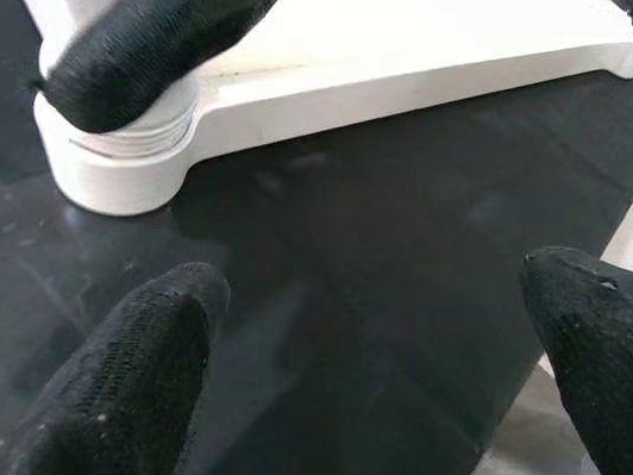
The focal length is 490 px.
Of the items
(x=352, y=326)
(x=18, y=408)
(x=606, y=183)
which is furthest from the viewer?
(x=606, y=183)

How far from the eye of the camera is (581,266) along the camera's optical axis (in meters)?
0.084

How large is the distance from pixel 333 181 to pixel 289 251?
0.045 m

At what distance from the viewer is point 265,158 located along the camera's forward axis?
0.213m

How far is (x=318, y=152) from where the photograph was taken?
0.226m

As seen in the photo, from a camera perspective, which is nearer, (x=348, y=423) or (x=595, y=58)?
(x=348, y=423)

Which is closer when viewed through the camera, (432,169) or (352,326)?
(352,326)

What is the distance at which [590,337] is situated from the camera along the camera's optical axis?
73 millimetres

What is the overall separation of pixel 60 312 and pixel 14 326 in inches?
0.48

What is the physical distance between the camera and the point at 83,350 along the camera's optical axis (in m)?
0.072

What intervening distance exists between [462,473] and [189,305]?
135 mm

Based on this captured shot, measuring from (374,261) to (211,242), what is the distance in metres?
0.069

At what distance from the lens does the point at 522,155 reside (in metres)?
0.286

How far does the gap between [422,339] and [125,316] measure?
0.140m

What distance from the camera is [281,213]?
7.94 inches

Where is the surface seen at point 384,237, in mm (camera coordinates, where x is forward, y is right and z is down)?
(215, 31, 0)

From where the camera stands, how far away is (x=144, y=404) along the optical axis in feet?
0.227

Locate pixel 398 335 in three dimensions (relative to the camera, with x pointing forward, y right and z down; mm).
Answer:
(191, 33, 39)

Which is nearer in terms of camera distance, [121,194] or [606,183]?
[121,194]

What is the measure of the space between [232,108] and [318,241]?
0.208ft

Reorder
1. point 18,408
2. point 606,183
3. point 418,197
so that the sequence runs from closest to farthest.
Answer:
1. point 18,408
2. point 418,197
3. point 606,183

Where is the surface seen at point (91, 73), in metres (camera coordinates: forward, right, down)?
(0.086, -0.040, -0.029)

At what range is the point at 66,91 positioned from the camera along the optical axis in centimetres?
8.8
